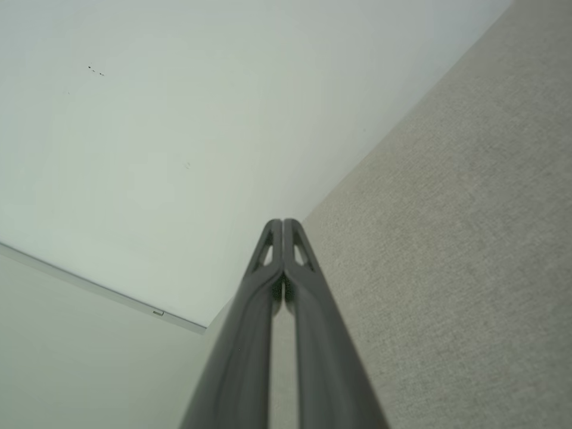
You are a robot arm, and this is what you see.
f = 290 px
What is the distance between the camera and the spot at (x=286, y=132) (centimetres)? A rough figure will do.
It's 52 cm away.

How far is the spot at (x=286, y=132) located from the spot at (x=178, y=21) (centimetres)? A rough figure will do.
Just about 24 cm.

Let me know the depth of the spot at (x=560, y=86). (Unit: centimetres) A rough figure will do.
21 cm.

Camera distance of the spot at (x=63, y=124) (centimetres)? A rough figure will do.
About 53 cm from the camera.

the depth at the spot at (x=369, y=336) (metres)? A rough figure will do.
0.25 m.

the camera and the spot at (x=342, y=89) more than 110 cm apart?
no

